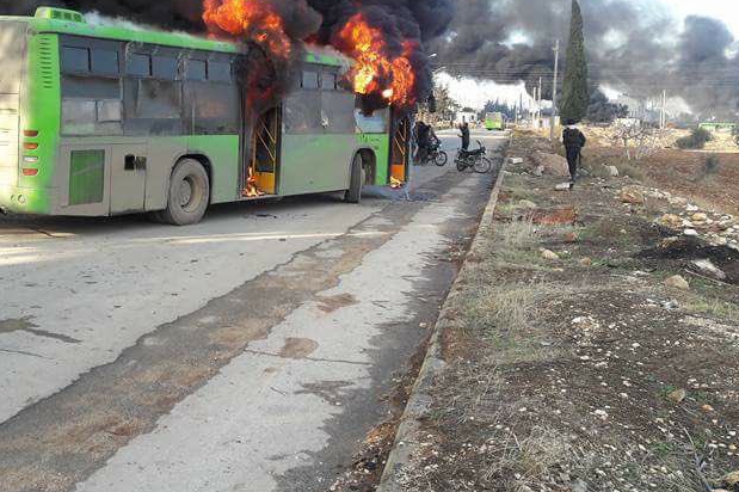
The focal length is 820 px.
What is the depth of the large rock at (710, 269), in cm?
783.6
